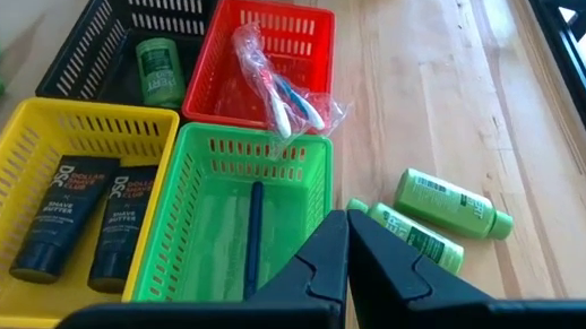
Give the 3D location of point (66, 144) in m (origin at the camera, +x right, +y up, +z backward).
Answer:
(-0.184, 0.017, -0.307)

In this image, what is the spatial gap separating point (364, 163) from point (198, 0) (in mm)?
232

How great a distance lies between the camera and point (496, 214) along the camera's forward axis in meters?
0.30

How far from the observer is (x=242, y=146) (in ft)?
0.95

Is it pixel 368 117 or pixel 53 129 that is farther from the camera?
pixel 368 117

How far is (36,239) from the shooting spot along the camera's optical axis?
0.842 ft

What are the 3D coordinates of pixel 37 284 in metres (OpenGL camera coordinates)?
(-0.174, -0.082, -0.261)

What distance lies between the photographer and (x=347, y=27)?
43.9 centimetres

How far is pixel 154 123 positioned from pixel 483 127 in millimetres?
320

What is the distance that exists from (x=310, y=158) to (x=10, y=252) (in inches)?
8.68

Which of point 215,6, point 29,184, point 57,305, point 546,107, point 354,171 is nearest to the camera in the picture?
point 57,305

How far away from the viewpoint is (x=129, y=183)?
298 mm

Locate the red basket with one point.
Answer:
(274, 57)

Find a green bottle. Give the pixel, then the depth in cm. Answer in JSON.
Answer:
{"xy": [156, 63], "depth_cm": 34.6}

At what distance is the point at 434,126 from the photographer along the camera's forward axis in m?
0.37

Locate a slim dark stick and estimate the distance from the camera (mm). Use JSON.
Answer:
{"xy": [252, 237], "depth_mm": 287}

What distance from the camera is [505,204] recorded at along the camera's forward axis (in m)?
0.33

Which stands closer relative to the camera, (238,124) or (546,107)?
(238,124)

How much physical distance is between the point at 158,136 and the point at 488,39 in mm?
412

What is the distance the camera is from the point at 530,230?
31.6cm
